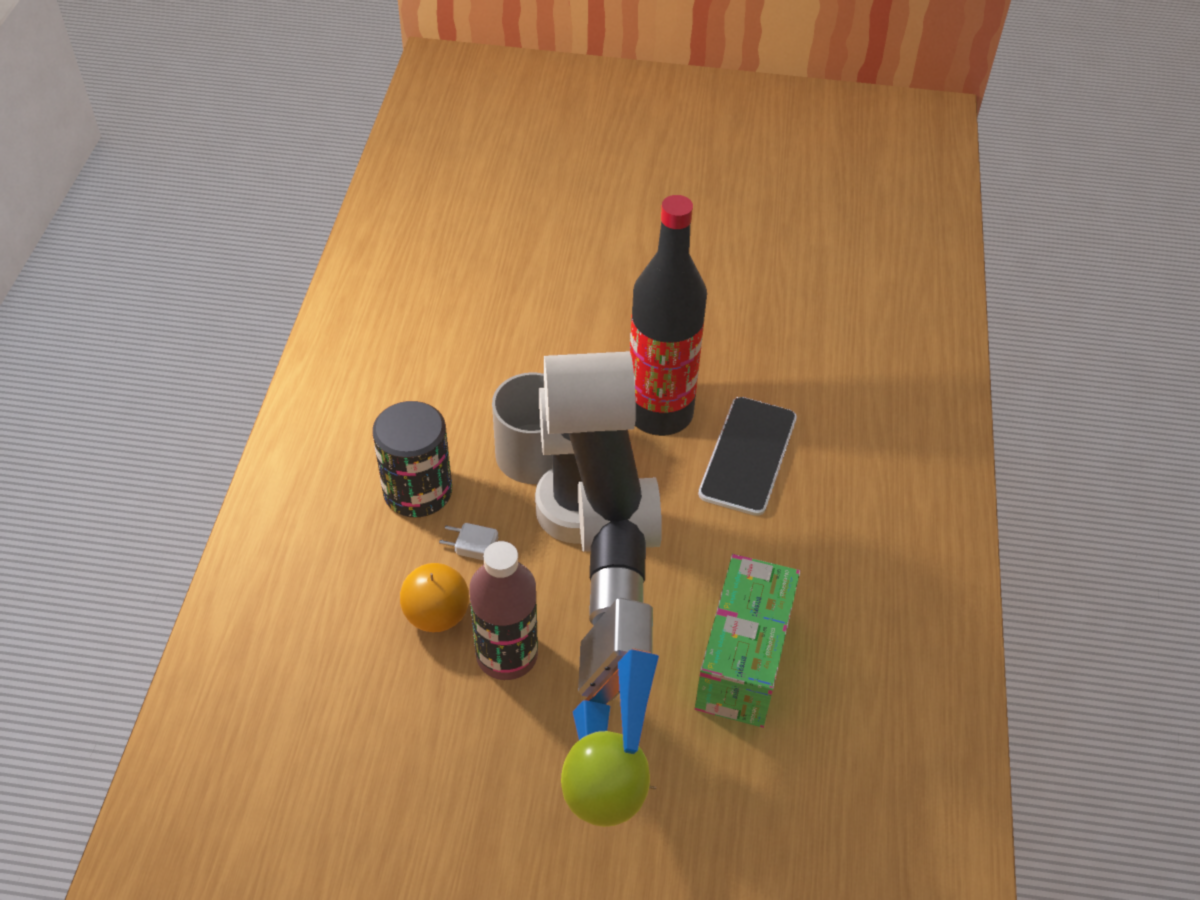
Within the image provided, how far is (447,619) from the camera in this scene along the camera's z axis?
1.312 metres

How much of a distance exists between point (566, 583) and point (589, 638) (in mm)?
177

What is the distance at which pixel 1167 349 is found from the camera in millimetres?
2565

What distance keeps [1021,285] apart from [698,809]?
1.736 m

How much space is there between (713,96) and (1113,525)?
1.026 metres

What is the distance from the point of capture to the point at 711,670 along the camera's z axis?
1.240 m

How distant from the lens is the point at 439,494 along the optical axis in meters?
1.418

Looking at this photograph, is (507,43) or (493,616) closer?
(493,616)

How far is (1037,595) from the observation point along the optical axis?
7.253ft

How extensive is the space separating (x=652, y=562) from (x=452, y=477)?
23.9 centimetres

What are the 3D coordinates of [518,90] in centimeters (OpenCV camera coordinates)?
(-11.4, -50.3, 190.2)

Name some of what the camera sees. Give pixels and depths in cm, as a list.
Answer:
- bottle [504, 614]: 122.4 cm
- plug [472, 540]: 139.9 cm

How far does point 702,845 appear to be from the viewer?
1214mm

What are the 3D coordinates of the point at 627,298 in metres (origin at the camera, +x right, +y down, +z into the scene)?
(0.033, -0.184, 1.647)

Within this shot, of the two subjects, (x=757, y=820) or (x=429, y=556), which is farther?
(x=429, y=556)

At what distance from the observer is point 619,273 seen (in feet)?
5.492

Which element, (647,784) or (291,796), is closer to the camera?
(647,784)

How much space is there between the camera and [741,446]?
1494mm
